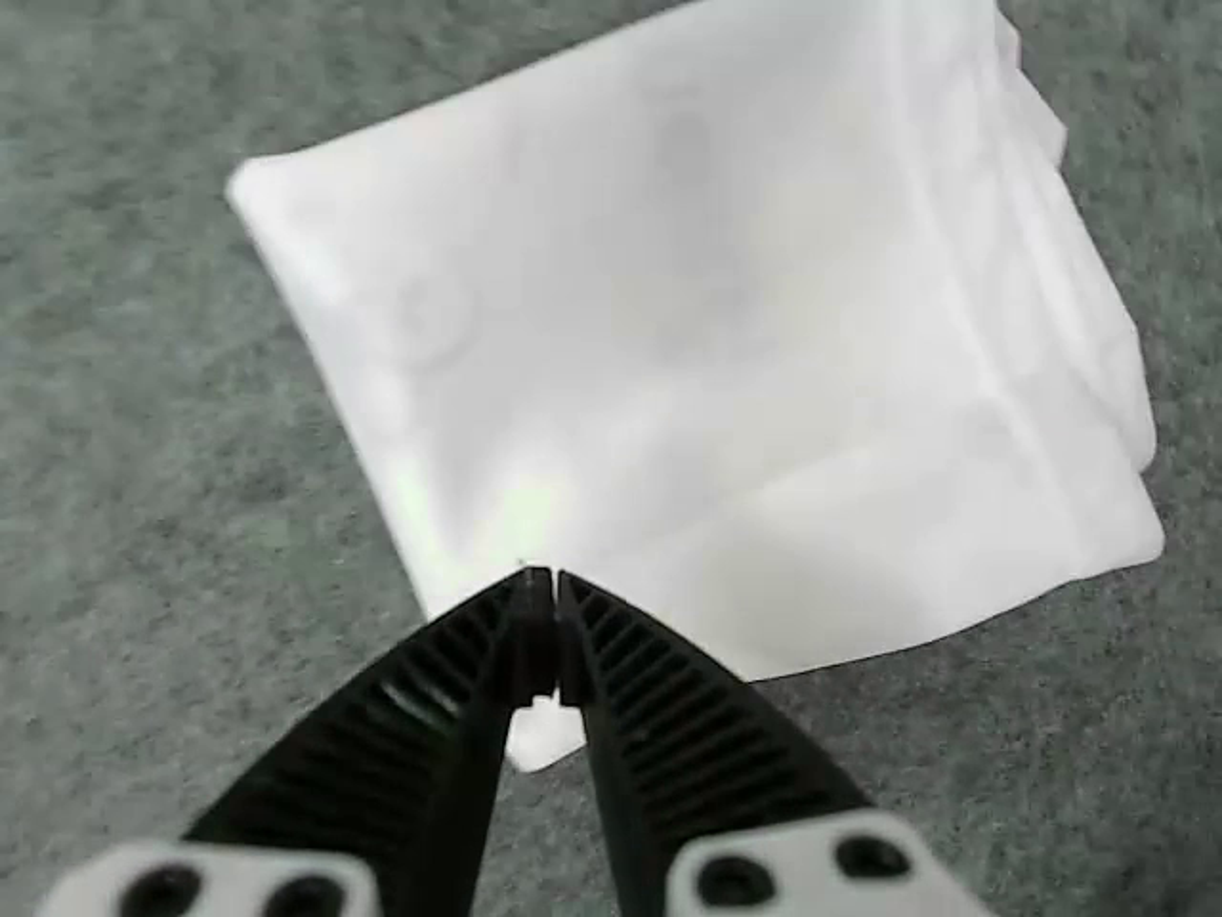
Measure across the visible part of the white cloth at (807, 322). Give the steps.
Actual size ≈ 17.2 cm
Opposite edges: (370, 479), (1080, 225)
Size in the image = √((1080 − 370)² + (479 − 225)²) = 754 px
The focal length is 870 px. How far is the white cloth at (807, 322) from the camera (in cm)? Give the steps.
Distance from the camera = focal length × actual size / size in the image = 870 × 17.2 / 754 = 19.8 cm
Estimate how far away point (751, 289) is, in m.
0.202
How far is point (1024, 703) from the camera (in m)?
0.219
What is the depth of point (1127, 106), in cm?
21.1
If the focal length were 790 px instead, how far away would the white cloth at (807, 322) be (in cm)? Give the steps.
Distance from the camera = focal length × actual size / size in the image = 790 × 17.2 / 754 = 18.0 cm
